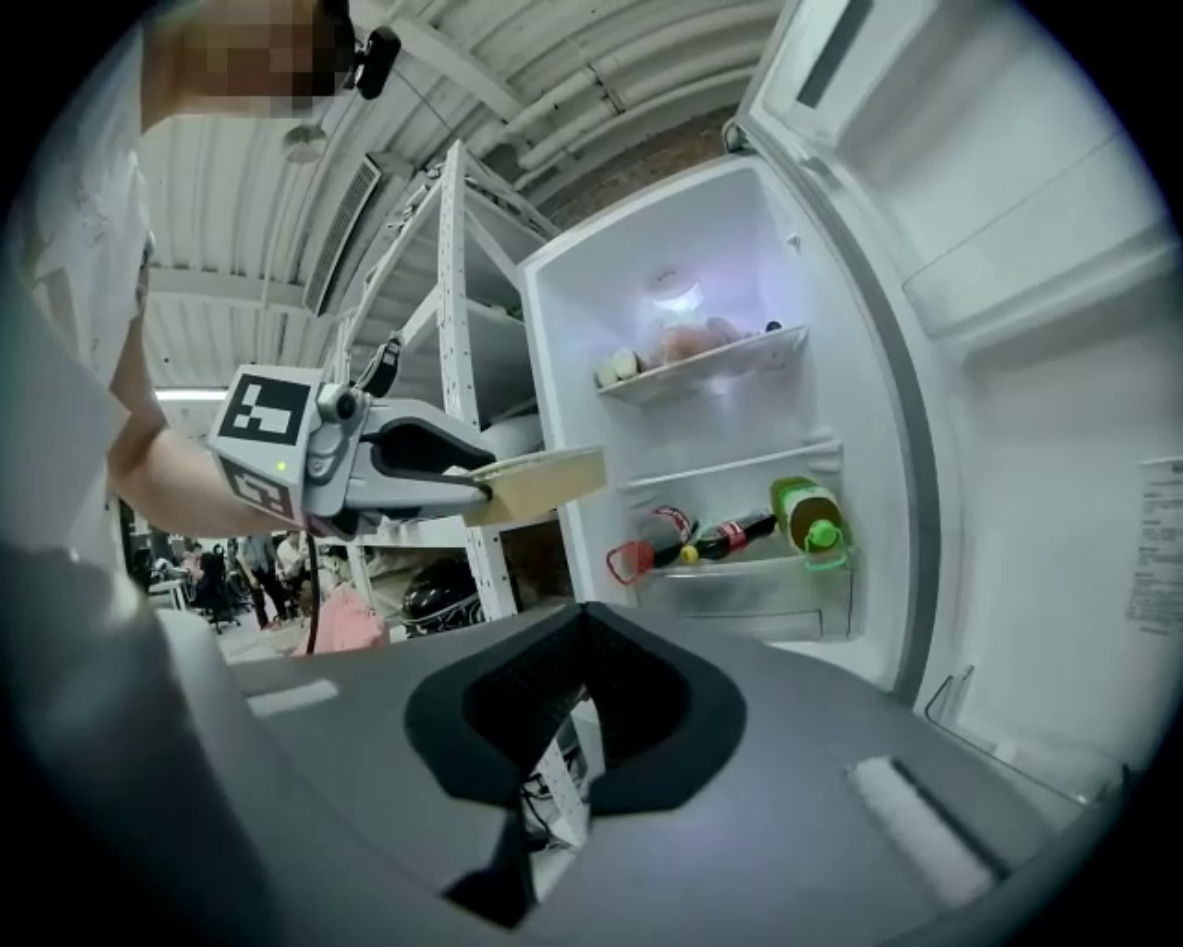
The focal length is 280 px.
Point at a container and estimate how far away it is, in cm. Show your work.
Location: (546, 483)
Opposite edges: (526, 455), (541, 520)
Span in pixels = √((541 - 526)² + (520 - 455)²) = 67 px
Actual span ≈ 5.2 cm
Distance = focal length · actual span / span in pixels = 280 · 5.2 / 67 = 21.7 cm
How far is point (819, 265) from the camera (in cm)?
24.7
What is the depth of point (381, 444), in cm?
18.6
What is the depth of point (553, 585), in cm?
119.3
